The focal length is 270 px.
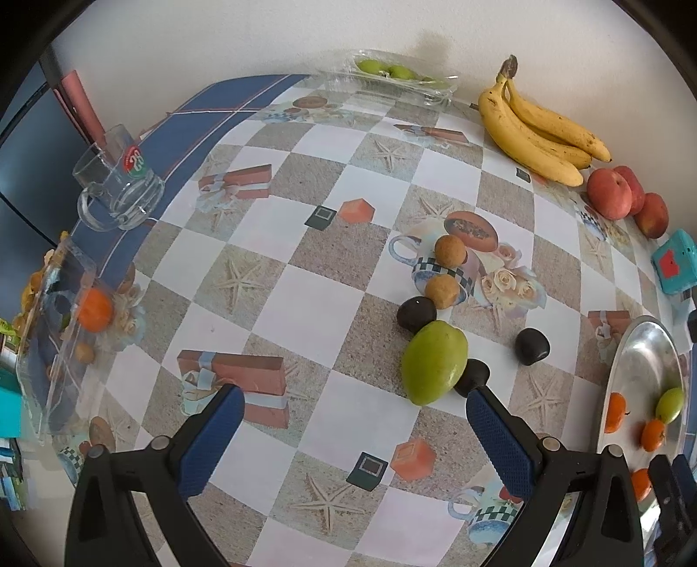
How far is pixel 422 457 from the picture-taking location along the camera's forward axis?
0.510 ft

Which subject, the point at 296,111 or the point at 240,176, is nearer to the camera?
the point at 240,176

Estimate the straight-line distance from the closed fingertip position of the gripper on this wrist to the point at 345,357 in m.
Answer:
0.05

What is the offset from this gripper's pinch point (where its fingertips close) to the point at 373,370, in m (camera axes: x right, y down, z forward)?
(0.014, 0.008, 0.048)

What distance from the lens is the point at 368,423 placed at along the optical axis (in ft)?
0.54

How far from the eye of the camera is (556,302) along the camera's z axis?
0.19 meters

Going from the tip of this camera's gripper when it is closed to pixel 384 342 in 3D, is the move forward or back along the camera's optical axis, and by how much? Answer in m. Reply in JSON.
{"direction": "forward", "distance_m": 0.054}

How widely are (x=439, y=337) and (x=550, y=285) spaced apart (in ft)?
0.47

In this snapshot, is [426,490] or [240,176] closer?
[426,490]

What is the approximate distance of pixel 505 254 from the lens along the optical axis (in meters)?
0.21

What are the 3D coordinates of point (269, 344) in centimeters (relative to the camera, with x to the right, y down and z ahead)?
(-6.0, 2.7, 18.5)

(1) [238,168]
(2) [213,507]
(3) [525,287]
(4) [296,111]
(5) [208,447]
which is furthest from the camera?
(4) [296,111]

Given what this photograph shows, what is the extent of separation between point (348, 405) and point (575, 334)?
0.686 ft

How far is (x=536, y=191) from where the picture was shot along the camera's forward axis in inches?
9.18

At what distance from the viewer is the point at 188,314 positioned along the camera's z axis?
7.64 inches

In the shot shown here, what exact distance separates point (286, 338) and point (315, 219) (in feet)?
0.35

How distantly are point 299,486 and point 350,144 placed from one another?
1.040ft

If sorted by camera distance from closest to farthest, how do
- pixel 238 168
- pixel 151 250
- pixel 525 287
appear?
pixel 525 287, pixel 151 250, pixel 238 168

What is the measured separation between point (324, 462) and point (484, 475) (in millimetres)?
114

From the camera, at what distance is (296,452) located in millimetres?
159

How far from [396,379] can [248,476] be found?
0.419 ft

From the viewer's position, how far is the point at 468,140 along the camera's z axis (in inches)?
10.47

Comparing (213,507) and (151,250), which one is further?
(151,250)

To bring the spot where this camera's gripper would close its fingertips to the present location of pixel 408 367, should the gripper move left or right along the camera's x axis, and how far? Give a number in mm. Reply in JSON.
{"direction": "right", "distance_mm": 33}

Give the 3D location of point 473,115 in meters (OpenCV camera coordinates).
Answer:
(0.179, -0.284, 0.293)

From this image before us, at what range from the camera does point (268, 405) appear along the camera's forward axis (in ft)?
0.56

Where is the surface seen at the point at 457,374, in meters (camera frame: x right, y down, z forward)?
(0.061, 0.039, 0.145)
